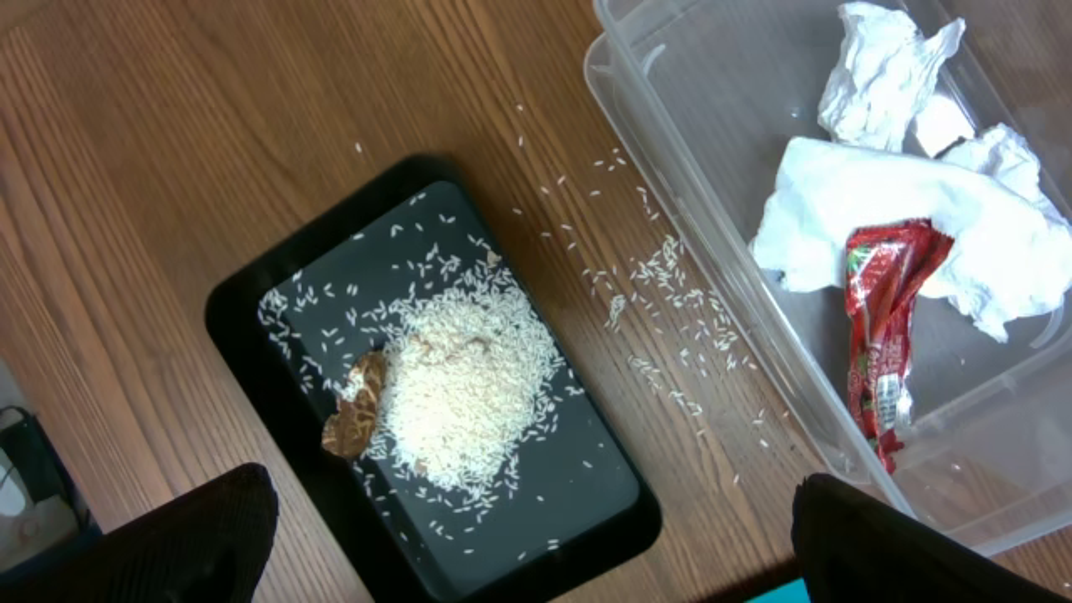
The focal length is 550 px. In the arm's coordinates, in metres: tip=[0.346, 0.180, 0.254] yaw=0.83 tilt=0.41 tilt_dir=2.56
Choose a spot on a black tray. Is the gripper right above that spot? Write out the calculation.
Black tray: at (593, 511)
Where the gripper would land: (564, 334)
Gap right in the picture ≈ 0.021 m
Gap up in the picture ≈ -0.118 m
Picture right, in the arm's axes = (cos(yaw), sin(yaw)) = (cos(0.83), sin(0.83)) = (0.675, 0.738)
Picture up, in the arm's axes = (-sin(yaw), cos(yaw)) = (-0.738, 0.675)
Move = gap right × picture right + gap up × picture up = 0.021 × (0.675, 0.738) + (-0.118) × (-0.738, 0.675) = (0.101, -0.064) m
Goal = tip + move = (0.346, 0.180) + (0.101, -0.064) = (0.447, 0.116) m
Length of the move = √(0.101² + (-0.064)²) = 0.120 m
Lined up (within 0.02 m)? 0.120 ≥ 0.02, so no
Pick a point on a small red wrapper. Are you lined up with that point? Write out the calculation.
Small red wrapper: at (898, 252)
Where the gripper would land: (564, 334)
Gap right in the picture ≈ 0.184 m
Gap up in the picture ≈ 0.053 m
Picture right, in the arm's axes = (cos(yaw), sin(yaw)) = (cos(0.83), sin(0.83)) = (0.675, 0.738)
Picture up, in the arm's axes = (-sin(yaw), cos(yaw)) = (-0.738, 0.675)
Move = gap right × picture right + gap up × picture up = 0.184 × (0.675, 0.738) + 0.053 × (-0.738, 0.675) = (0.085, 0.172) m
Goal = tip + move = (0.346, 0.180) + (0.085, 0.172) = (0.431, 0.352) m
Length of the move = √(0.085² + 0.172²) = 0.192 m
Lined up (within 0.02 m)? 0.192 ≥ 0.02, so no
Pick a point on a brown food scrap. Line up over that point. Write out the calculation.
Brown food scrap: at (352, 424)
Where the gripper would land: (564, 334)
Gap right in the picture ≈ -0.134 m
Gap up in the picture ≈ -0.058 m
Picture right, in the arm's axes = (cos(yaw), sin(yaw)) = (cos(0.83), sin(0.83)) = (0.675, 0.738)
Picture up, in the arm's axes = (-sin(yaw), cos(yaw)) = (-0.738, 0.675)
Move = gap right × picture right + gap up × picture up = -0.134 × (0.675, 0.738) + (-0.058) × (-0.738, 0.675) = (-0.048, -0.138) m
Goal = tip + move = (0.346, 0.180) + (-0.048, -0.138) = (0.298, 0.042) m
Length of the move = √((-0.048)² + (-0.138)²) = 0.146 m
Lined up already (within 0.02 m)? 0.146 ≥ 0.02, so no
